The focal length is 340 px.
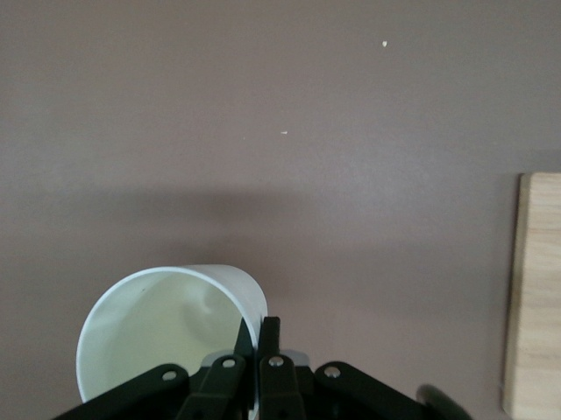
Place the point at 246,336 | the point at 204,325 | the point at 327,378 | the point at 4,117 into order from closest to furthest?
the point at 327,378
the point at 246,336
the point at 204,325
the point at 4,117

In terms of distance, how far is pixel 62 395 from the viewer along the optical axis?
0.35 metres

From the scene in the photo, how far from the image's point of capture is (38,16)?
33.1 cm

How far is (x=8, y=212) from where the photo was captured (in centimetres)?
34.5

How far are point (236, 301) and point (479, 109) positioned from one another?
0.30 metres

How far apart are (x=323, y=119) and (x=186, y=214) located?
16.3 cm

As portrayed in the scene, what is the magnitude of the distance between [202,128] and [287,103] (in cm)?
8.6

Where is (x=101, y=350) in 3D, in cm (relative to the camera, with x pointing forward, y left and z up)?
(14.7, 7.9, -6.1)

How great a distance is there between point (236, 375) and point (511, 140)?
0.34m

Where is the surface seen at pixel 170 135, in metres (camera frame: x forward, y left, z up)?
(0.333, 0.110, 0.075)

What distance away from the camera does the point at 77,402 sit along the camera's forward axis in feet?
1.16

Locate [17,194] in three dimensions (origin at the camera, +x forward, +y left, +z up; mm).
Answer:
(344, 272, 17)

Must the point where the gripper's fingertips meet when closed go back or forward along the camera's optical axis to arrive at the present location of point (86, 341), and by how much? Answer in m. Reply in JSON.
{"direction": "back", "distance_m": 0.025}

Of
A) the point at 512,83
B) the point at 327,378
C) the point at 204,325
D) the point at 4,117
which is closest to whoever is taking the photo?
the point at 327,378

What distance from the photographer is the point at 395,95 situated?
1.053ft

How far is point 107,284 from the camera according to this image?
34.5 centimetres

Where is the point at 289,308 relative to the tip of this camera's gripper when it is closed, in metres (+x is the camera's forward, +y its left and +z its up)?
(0.174, -0.018, -0.037)

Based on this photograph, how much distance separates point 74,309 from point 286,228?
0.771ft

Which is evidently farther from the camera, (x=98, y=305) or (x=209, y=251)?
(x=209, y=251)

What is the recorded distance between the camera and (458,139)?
0.32 metres

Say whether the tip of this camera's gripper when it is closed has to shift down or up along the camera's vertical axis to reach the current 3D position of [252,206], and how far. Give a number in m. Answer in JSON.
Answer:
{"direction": "up", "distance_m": 0.065}

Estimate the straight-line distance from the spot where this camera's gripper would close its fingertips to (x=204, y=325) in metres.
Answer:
0.06

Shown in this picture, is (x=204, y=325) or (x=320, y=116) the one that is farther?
(x=320, y=116)

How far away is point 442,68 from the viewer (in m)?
0.32

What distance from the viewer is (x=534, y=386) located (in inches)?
12.53

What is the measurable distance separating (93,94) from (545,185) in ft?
1.44

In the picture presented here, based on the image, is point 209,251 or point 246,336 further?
point 209,251
